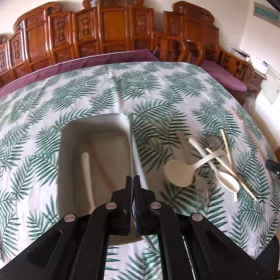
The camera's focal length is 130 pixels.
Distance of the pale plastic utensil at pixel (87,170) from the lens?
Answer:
The depth is 21.6 centimeters.
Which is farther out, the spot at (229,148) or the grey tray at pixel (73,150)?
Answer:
The spot at (229,148) is further.
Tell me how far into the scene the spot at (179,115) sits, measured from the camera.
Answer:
32.9 centimeters or so.
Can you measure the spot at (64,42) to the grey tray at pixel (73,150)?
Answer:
~111.8 centimeters
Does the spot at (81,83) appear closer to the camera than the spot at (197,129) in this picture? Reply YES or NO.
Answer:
NO
